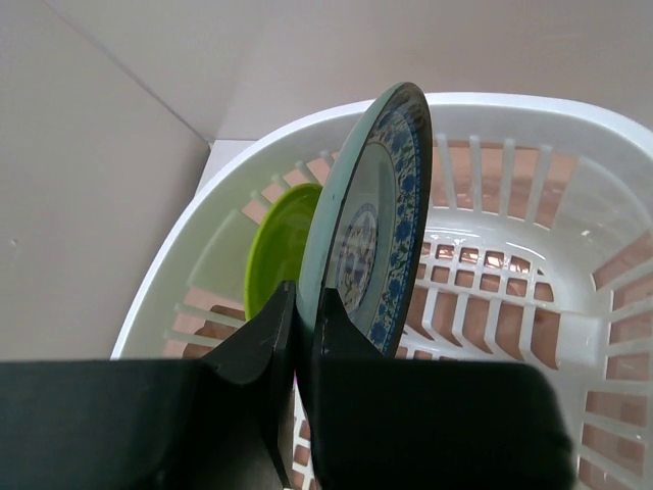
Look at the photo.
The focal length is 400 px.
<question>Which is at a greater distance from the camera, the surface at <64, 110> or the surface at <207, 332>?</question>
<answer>The surface at <64, 110>.</answer>
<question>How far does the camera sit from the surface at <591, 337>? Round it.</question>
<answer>Close to 27 centimeters.</answer>
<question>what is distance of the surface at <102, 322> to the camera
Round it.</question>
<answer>Approximately 47 centimeters.</answer>
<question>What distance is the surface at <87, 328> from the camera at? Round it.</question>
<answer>Its depth is about 45 centimeters.</answer>
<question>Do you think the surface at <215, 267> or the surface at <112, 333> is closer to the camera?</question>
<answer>It looks like the surface at <215, 267> is nearer.</answer>
